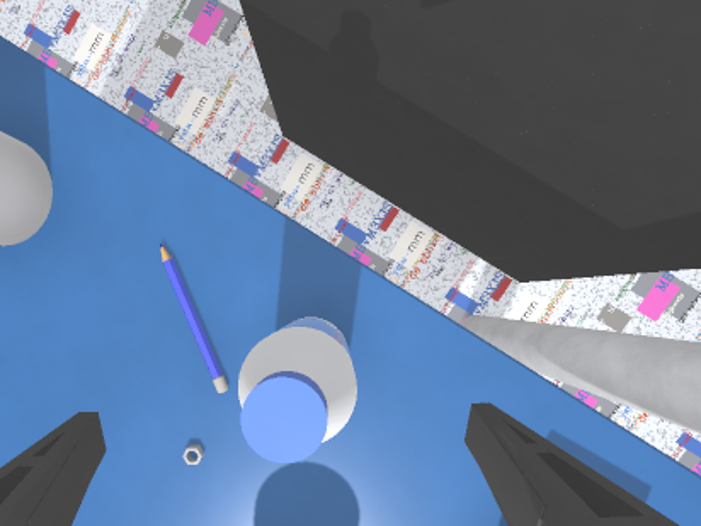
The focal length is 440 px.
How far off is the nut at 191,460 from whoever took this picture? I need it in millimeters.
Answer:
301 mm.
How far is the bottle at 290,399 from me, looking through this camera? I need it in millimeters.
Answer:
143 mm.
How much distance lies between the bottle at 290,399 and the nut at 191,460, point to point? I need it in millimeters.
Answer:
212 mm.
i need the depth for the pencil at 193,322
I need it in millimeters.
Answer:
305 mm.
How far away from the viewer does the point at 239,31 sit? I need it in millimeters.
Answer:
1236 mm.
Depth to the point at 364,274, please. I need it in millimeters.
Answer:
321 mm.
